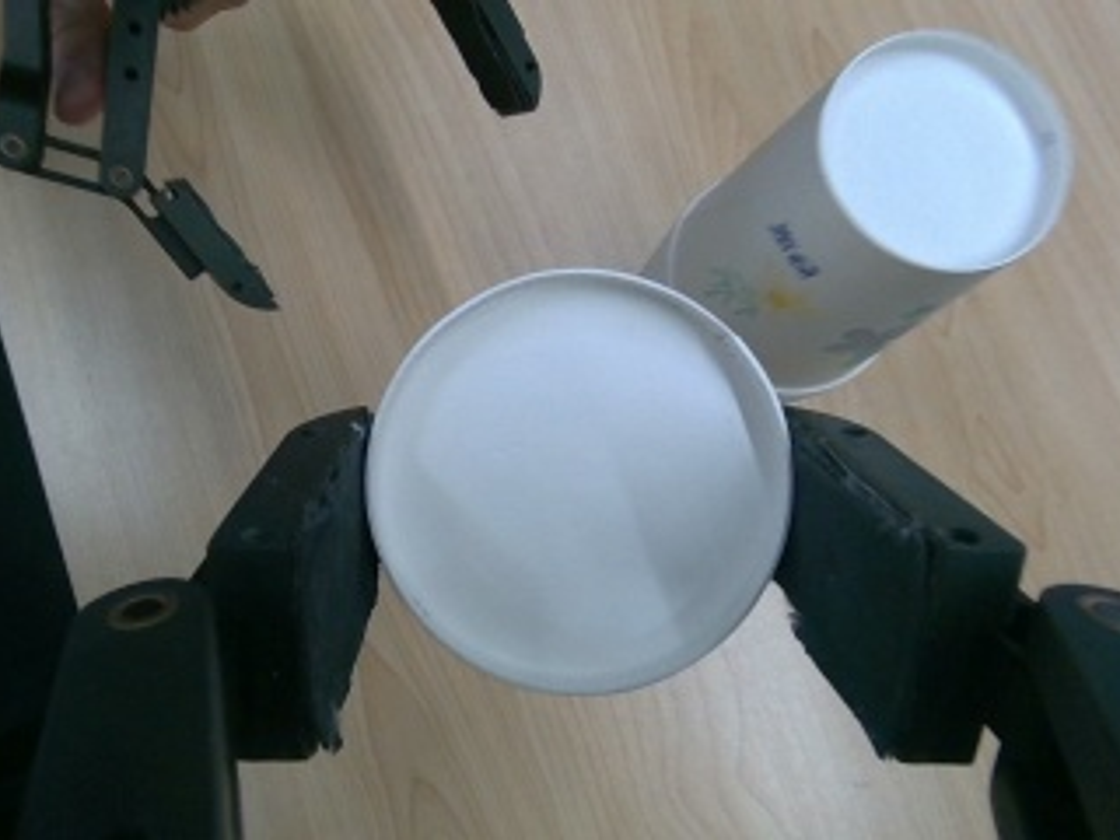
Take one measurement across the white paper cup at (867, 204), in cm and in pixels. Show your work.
Real size ≈ 5.2 cm
Endpoints: (792, 119), (952, 299)
Size in pixels = sqrt((952 - 792)^2 + (299 - 119)^2) = 241 px
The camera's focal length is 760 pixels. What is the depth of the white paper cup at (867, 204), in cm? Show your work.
Distance from the camera = focal length * real size / size in pixels = 760 * 5.2 / 241 = 16.4 cm
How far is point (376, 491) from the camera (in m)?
0.093
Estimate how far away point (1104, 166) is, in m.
0.350
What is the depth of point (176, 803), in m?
0.048
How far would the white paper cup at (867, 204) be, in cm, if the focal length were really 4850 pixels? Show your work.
Distance from the camera = focal length * real size / size in pixels = 4850 * 5.2 / 241 = 104.6 cm
